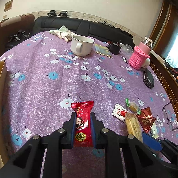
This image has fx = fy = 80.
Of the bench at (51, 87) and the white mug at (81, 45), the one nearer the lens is the bench.
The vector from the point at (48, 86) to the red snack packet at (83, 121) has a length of 4.6 inches.
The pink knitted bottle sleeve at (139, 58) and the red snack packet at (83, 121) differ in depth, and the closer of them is the red snack packet.
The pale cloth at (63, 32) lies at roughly 14.9 inches from the camera.
